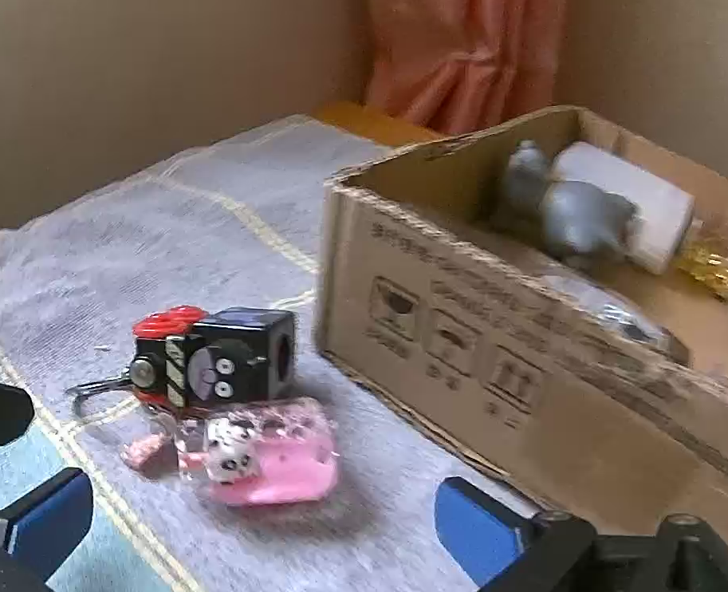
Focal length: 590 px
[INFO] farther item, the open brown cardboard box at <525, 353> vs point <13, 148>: Point <13, 148>
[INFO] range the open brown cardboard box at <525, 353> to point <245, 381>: 89 millimetres
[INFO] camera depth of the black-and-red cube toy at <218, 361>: 186 millimetres
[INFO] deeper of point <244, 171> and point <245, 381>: Point <244, 171>
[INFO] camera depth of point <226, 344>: 187 millimetres
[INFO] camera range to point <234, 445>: 175 millimetres
